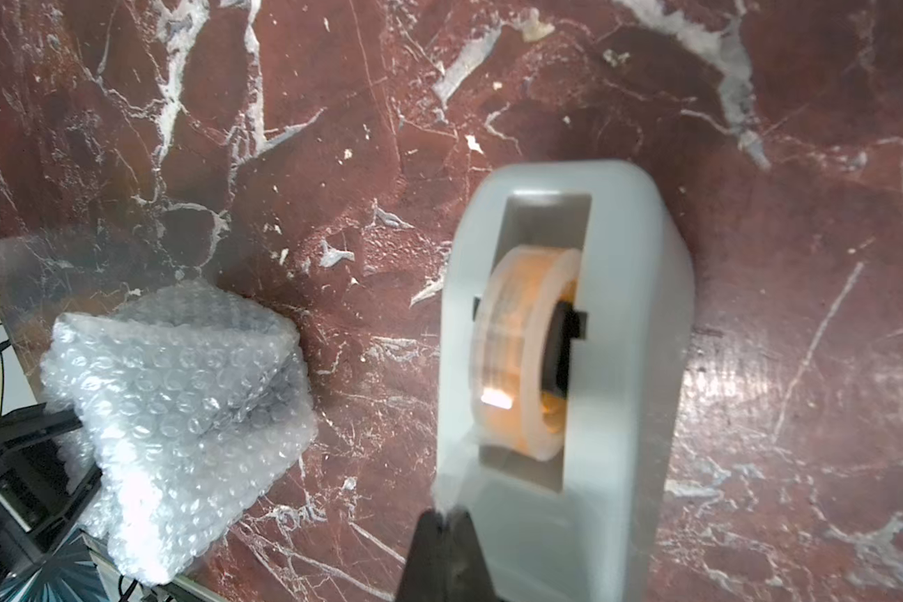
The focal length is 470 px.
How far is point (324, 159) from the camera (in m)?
0.23
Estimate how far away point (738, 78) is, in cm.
13.2
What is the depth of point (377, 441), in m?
0.27
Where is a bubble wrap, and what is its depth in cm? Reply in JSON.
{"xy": [180, 374], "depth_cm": 22.2}
